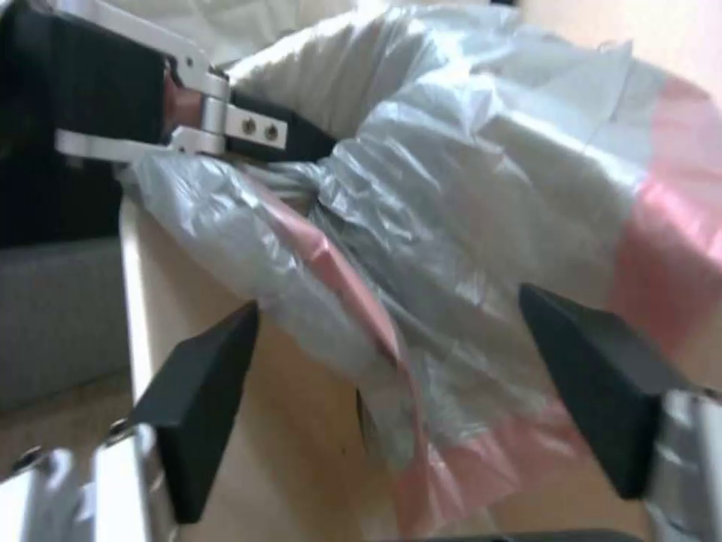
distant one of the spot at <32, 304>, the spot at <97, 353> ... spot at <97, 353>
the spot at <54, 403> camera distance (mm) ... 515
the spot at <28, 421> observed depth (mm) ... 495
